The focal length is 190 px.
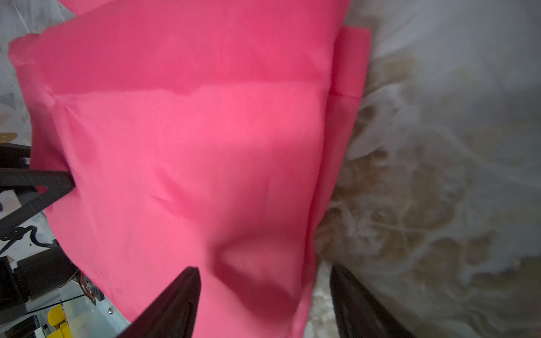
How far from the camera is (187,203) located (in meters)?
0.102

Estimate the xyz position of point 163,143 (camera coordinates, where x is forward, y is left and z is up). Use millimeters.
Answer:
(87, 47, 10)

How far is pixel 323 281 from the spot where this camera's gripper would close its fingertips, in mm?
31

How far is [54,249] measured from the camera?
1.043 feet

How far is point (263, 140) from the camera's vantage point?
7.6 cm

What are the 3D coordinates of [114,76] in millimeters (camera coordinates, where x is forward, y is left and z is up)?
(78, 63, 35)

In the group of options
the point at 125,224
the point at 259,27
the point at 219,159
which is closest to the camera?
the point at 259,27

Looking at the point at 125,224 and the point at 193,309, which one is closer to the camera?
the point at 193,309

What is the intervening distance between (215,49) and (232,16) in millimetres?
11

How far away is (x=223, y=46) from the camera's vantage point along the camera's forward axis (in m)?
0.065

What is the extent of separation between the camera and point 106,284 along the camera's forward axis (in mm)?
163

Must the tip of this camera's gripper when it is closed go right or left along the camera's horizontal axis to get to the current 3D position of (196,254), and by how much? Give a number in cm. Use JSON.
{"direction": "left", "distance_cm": 4.2}

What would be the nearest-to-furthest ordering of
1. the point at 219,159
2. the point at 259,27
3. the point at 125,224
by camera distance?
the point at 259,27 < the point at 219,159 < the point at 125,224

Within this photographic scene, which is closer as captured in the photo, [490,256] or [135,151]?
[490,256]

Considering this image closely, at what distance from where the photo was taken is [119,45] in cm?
7.3

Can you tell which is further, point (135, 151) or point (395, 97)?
point (135, 151)

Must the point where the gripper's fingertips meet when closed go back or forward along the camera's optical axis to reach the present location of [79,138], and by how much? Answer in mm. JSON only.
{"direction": "forward", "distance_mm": 20}

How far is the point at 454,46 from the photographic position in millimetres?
61

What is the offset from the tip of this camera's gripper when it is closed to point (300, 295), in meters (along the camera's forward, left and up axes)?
(0.008, -0.018, -0.014)

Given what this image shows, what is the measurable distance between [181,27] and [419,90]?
0.088 metres

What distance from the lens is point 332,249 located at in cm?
9.5

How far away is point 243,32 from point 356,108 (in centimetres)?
4.9

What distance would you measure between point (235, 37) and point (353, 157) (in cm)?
6.3

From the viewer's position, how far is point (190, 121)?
0.079 metres

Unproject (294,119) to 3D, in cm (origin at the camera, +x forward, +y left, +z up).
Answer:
(7.2, -1.0, 1.7)

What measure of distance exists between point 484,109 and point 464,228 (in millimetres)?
38

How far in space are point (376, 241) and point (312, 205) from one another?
0.102 ft
